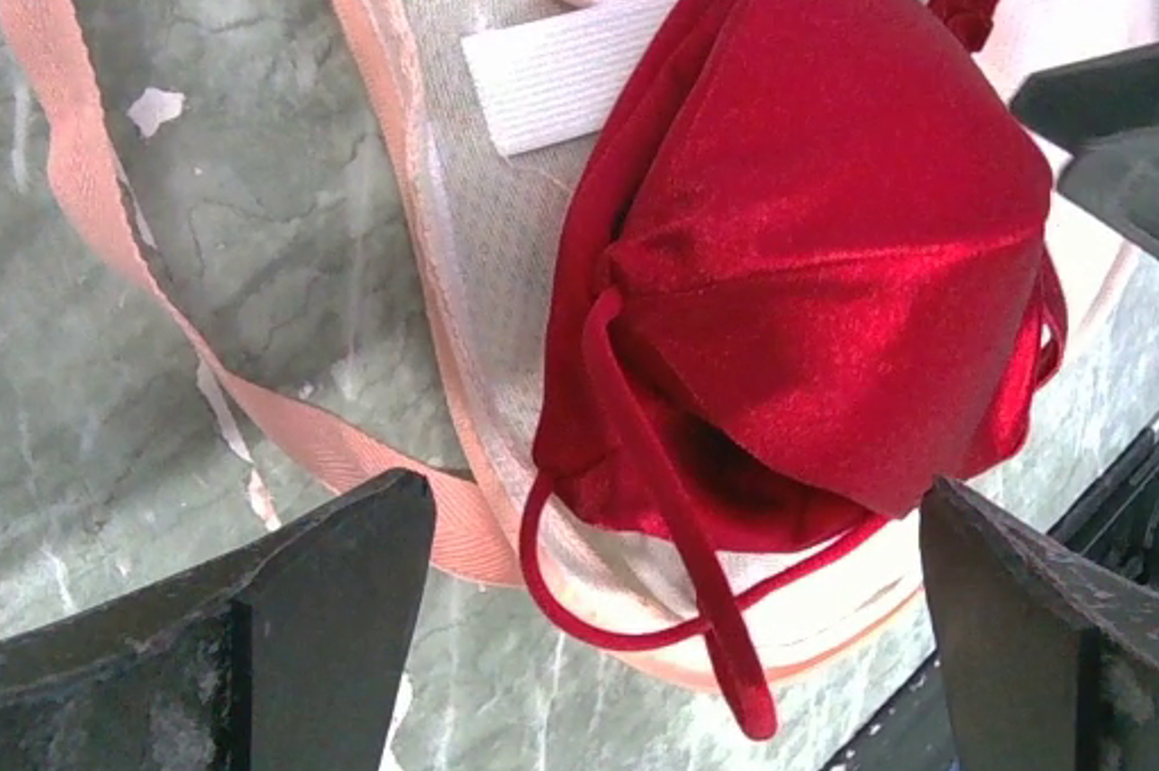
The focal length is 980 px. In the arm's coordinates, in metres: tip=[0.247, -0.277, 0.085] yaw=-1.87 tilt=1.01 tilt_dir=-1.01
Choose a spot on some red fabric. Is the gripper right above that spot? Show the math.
Red fabric: pixel (804, 314)
Where the gripper would land: (617, 473)
Gap right in the image ≈ 0.026 m
Gap up in the image ≈ 0.025 m
Image right, in the arm's axes = (cos(yaw), sin(yaw)) = (cos(-1.87), sin(-1.87)) = (-0.295, -0.956)
Image up, in the arm's axes = (-sin(yaw), cos(yaw)) = (0.956, -0.295)
Move = gap right × image right + gap up × image up = 0.026 × (-0.295, -0.956) + 0.025 × (0.956, -0.295) = (0.016, -0.032) m
Target = tip + move = (0.247, -0.277) + (0.016, -0.032) = (0.263, -0.309) m
Length of the move = √(0.016² + (-0.032)²) = 0.036 m
Lined up (within 0.02 m)? 0.036 ≥ 0.02, so no
